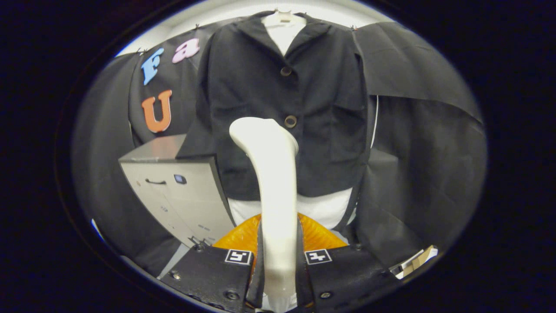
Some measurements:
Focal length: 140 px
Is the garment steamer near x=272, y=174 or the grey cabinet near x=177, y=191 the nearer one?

The garment steamer

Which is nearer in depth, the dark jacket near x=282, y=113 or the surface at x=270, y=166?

The surface at x=270, y=166

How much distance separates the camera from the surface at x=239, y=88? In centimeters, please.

24.1 centimetres

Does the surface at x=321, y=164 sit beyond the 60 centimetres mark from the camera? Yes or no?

No

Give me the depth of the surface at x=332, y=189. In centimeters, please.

32.5 centimetres

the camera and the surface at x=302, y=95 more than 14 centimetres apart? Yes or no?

Yes

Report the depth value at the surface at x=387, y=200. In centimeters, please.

73.4 centimetres

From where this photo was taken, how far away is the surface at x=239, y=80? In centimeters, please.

23.4 centimetres

